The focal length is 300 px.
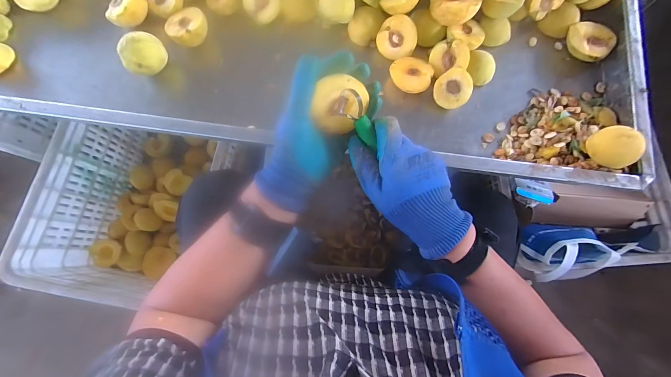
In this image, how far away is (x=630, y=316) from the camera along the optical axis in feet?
3.67

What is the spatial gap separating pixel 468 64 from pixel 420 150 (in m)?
0.29

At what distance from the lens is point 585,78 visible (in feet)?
1.77

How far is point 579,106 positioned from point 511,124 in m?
0.11

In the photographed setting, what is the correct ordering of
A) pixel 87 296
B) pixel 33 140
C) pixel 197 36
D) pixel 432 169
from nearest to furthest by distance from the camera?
1. pixel 432 169
2. pixel 197 36
3. pixel 87 296
4. pixel 33 140

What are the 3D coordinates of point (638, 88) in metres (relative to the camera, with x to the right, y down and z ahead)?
(0.506, -0.167, 0.505)

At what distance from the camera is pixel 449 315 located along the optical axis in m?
0.28

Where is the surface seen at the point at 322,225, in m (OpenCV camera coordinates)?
(-0.026, 0.077, 0.628)

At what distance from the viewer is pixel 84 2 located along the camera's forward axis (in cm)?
57.5

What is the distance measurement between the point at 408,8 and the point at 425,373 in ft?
1.69

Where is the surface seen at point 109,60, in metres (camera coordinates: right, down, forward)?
(-0.414, -0.236, 0.556)

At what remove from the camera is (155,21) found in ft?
1.79

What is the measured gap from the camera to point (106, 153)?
780 mm

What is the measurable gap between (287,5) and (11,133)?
709 millimetres

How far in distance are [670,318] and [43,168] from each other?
1.78 meters

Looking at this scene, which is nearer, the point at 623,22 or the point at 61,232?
the point at 623,22

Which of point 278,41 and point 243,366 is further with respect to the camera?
point 278,41

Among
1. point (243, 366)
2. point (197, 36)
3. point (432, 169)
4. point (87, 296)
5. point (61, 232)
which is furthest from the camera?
point (61, 232)

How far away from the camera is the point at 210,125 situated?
1.524ft

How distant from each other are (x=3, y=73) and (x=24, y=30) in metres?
0.10

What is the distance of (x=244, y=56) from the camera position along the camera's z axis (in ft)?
1.88

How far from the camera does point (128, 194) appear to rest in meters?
0.84

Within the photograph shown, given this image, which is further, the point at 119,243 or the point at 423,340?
the point at 119,243
